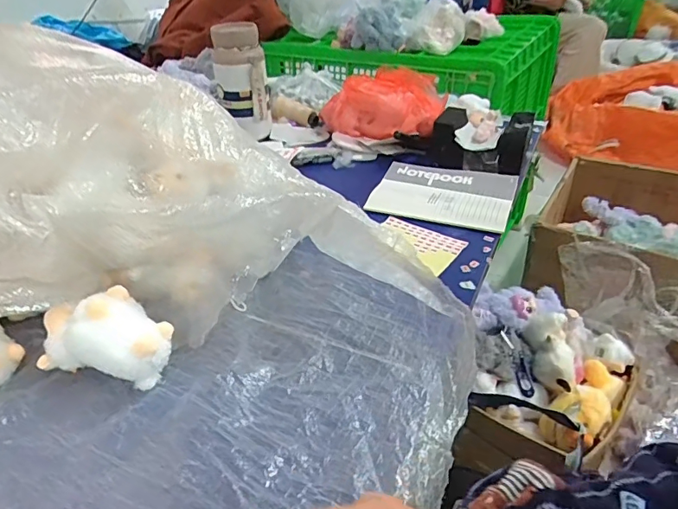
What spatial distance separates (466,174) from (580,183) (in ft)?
2.829

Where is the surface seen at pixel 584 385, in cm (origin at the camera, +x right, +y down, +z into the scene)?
(40.0, 21.4, 78.5)

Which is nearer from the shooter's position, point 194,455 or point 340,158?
point 194,455

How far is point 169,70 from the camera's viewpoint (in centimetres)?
102.4

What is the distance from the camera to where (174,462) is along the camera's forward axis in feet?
1.220

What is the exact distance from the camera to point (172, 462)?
14.64 inches

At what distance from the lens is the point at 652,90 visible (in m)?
2.160

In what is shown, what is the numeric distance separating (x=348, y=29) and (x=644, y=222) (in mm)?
935

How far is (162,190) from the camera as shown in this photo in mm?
466

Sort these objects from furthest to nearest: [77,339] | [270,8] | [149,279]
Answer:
[270,8] → [149,279] → [77,339]

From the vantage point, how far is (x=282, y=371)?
0.451 meters

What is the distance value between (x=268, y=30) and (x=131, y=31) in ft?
4.916

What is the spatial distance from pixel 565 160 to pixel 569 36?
76.9cm

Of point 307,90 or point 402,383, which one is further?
point 307,90

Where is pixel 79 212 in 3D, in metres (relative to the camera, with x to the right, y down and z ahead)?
(-0.214, -0.035, 0.398)

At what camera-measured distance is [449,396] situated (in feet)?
1.403

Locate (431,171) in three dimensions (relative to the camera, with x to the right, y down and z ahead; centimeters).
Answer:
(14.7, -13.0, 75.9)

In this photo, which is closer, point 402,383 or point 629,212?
point 402,383

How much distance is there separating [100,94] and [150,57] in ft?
3.239

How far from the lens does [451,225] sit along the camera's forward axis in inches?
25.89

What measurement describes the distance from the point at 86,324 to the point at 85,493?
0.133 meters

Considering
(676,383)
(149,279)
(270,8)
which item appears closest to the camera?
(149,279)

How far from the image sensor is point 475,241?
630 mm
